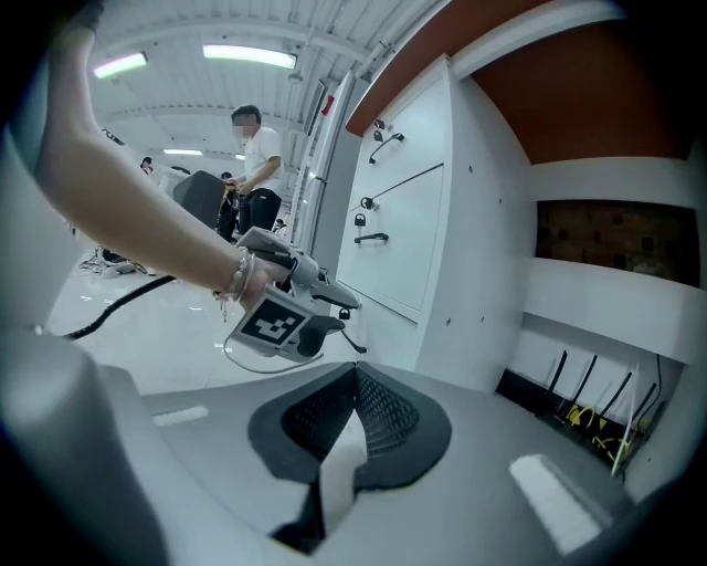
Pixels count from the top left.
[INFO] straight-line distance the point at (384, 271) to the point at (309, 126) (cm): 338.8
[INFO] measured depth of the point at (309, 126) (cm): 223.4
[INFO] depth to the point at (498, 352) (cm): 28.4
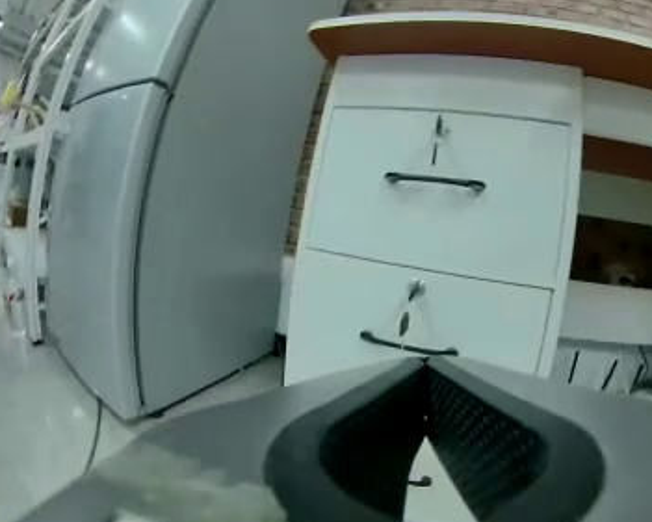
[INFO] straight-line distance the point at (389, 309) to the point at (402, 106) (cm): 23.8
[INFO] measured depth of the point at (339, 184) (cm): 33.4
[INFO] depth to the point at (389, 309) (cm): 31.4
